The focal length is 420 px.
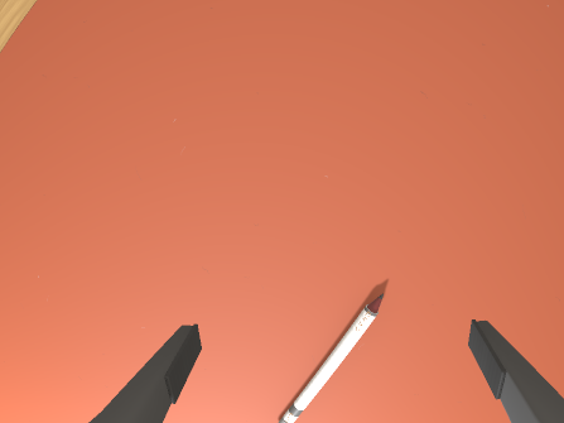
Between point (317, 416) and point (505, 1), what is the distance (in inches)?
12.04

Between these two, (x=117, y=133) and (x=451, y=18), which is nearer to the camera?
(x=451, y=18)

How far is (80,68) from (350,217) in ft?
0.63

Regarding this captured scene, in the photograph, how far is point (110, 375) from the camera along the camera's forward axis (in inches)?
11.92

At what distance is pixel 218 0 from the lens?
0.21 m

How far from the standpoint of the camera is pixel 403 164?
0.23 m

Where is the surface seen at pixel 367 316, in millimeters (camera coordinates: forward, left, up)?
(248, -52, -64)

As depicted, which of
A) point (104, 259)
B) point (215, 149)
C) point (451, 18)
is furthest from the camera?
point (104, 259)

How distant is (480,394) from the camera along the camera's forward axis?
0.27m

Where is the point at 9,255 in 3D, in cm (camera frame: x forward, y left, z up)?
(28.3, 21.6, -3.3)

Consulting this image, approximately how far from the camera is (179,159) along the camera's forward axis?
24.3cm

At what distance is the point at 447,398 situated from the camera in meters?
0.27

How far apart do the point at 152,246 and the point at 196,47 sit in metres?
0.13

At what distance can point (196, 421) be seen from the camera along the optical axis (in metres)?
0.30

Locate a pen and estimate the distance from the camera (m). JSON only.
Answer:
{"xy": [331, 364], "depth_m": 0.262}

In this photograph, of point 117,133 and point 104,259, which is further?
point 104,259

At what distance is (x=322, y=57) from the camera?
21.6cm

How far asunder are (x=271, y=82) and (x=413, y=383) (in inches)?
8.71
